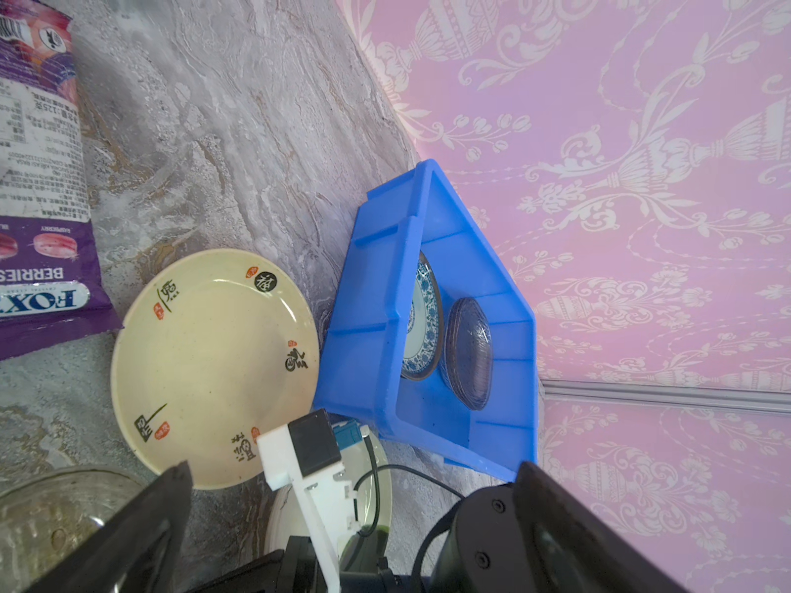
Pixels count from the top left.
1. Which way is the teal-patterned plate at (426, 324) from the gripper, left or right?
right
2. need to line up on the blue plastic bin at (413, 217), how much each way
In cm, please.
5.6 to the right; 1.2 up
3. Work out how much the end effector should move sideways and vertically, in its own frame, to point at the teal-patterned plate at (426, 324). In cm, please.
9.9 to the right; 13.8 down
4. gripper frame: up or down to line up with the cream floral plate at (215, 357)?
down
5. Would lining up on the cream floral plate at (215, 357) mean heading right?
no
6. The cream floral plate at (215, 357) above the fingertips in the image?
yes
